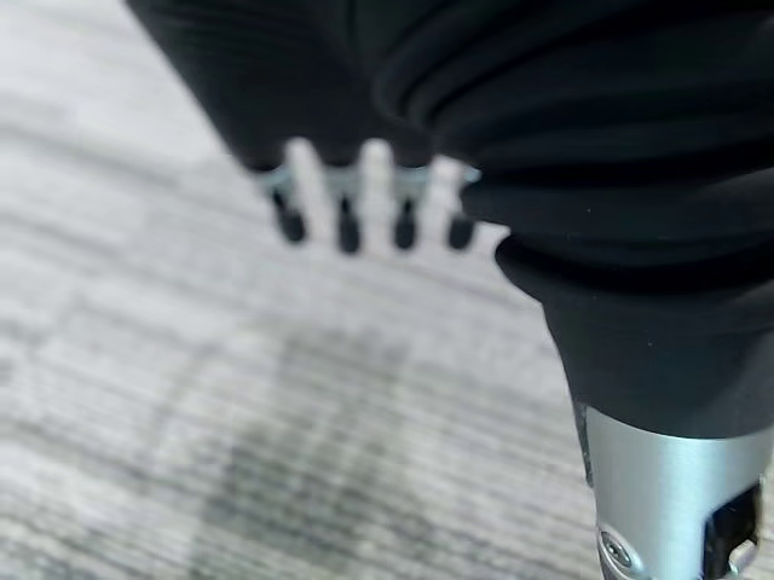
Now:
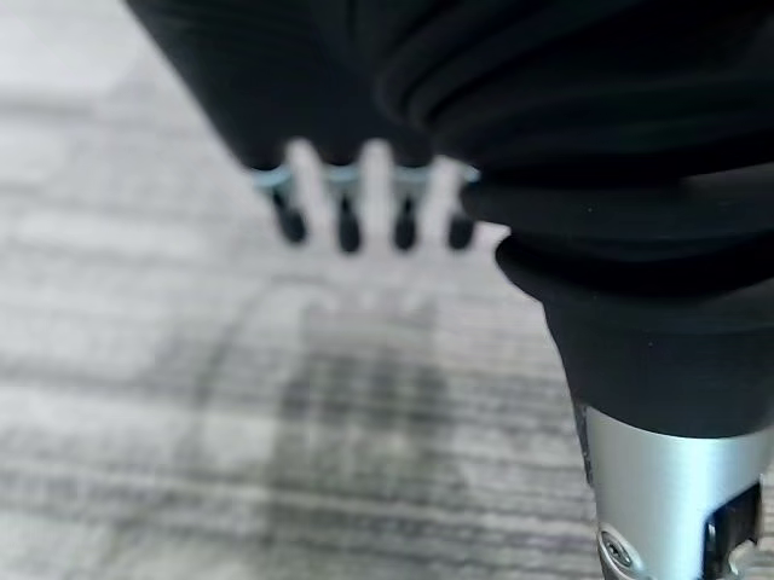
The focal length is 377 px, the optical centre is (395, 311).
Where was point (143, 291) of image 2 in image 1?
[195, 381]
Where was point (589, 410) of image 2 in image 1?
on the gripper
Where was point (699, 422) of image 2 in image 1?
on the gripper
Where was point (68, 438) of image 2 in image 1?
[96, 529]
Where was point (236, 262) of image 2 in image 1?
[286, 366]
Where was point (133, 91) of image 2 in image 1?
[220, 169]
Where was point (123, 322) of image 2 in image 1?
[171, 410]
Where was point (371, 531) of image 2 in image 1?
out of view
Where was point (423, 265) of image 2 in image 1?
[463, 404]
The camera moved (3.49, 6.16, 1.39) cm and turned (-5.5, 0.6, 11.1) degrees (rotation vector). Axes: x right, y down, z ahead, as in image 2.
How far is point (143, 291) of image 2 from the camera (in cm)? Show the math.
Same point in image 1: (195, 381)
Lens distortion: small
Corrected for the turn = (195, 381) rotated by (5.5, -0.6, -11.1) degrees = (207, 381)
Shift in y = 381 - 291 = 90 px
Pixels from centre = 381 - 311 = 70 px
Depth = (focal length × move down - pixels from centre × move ahead) / shift = (377 × 6.16 - 70 × 1.39) / 90 = (2322.32 - 97.3) / 90 = 2225.02 / 90 = 24.7 cm
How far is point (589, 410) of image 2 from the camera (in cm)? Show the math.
Same point in image 1: it moves with the camera, so can't triangulate
Depth by eye ≈ 8.5 cm
